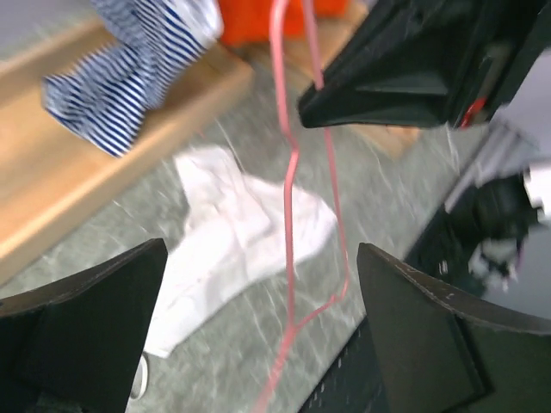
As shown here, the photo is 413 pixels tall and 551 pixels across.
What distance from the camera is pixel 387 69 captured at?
16.8 centimetres

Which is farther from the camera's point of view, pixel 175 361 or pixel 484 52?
pixel 175 361

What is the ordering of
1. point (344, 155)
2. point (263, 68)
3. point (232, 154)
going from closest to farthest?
point (232, 154) < point (344, 155) < point (263, 68)

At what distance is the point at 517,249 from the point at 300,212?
347 millimetres

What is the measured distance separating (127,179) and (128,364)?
1.312ft

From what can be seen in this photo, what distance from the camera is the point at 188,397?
39.9 cm

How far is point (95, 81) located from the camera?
47.0cm

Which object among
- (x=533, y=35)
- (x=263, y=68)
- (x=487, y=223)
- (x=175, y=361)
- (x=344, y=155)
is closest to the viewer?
(x=533, y=35)

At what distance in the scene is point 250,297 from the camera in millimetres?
458

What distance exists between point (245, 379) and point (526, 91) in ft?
2.28

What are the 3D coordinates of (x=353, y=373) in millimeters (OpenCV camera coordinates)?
(104, 218, 441)

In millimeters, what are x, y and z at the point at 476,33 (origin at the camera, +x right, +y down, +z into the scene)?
(85, -74, 140)

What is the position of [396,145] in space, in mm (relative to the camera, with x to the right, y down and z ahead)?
(204, -105, 562)

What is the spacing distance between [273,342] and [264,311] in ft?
0.13

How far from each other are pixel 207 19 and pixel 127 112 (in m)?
0.22

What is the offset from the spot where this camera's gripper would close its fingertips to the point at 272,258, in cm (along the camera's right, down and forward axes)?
(0.3, 5.1, 31.6)

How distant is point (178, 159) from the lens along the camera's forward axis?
508mm

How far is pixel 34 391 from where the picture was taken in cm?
7.1

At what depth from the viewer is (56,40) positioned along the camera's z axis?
0.50 metres

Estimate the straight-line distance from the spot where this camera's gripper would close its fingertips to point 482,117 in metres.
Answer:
0.13

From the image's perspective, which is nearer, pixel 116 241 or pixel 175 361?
pixel 175 361

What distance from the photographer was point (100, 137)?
0.48 meters

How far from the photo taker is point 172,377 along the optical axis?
0.40 metres

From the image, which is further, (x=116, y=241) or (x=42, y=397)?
(x=116, y=241)

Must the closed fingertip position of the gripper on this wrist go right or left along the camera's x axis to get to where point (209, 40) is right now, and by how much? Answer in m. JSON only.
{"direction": "left", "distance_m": 0.053}

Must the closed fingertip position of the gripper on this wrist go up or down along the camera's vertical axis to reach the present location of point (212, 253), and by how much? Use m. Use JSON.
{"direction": "down", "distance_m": 0.040}

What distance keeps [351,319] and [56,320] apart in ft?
1.46
